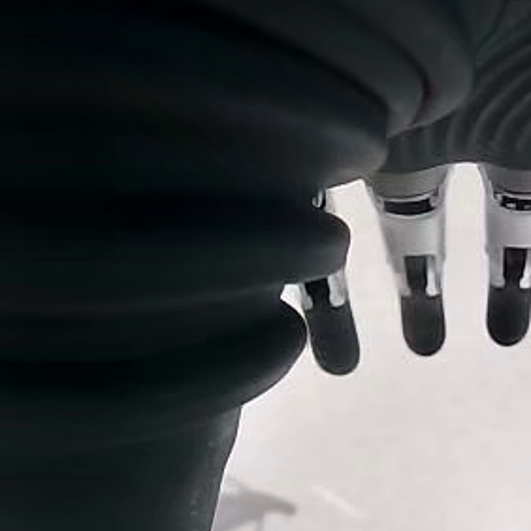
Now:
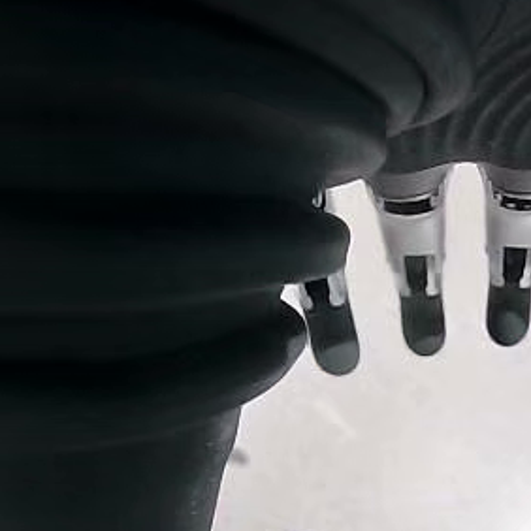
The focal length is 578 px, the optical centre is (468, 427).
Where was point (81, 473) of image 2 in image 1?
on the gripper
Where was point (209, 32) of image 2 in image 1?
on the gripper
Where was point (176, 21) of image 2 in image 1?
on the gripper
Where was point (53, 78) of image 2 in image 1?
on the gripper
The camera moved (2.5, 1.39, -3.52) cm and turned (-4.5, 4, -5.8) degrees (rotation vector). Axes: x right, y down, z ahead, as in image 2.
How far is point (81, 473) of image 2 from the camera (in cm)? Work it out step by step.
Same point in image 1: it moves with the camera, so can't triangulate
Depth ≈ 5.9 cm
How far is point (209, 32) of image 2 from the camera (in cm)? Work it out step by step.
Same point in image 1: it moves with the camera, so can't triangulate
Depth ≈ 4.6 cm
